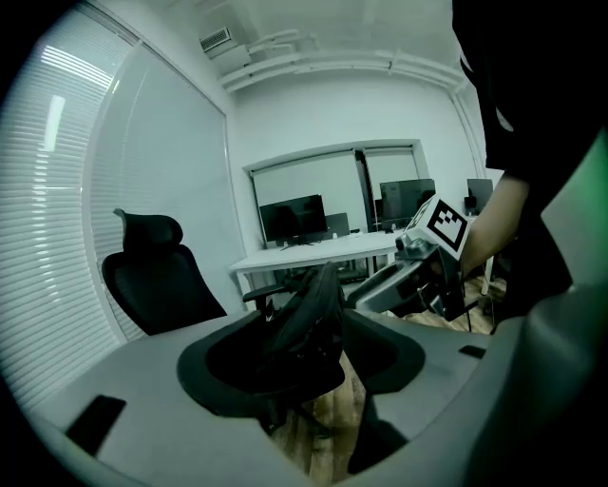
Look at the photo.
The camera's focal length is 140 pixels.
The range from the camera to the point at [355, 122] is 1.516 m.
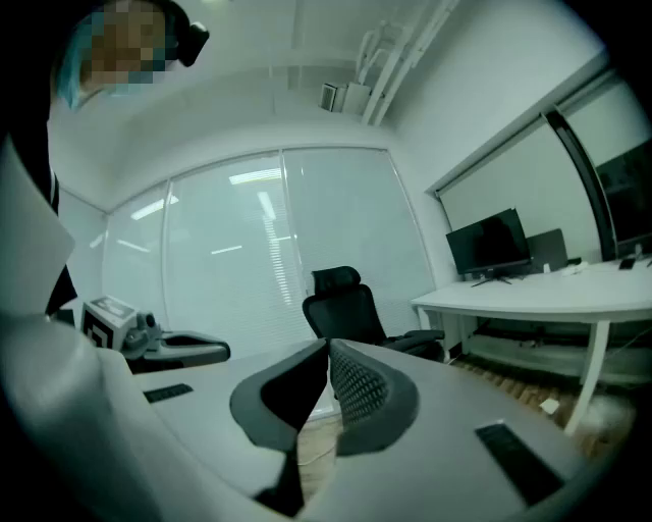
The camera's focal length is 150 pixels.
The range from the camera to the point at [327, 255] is 1.280 m.
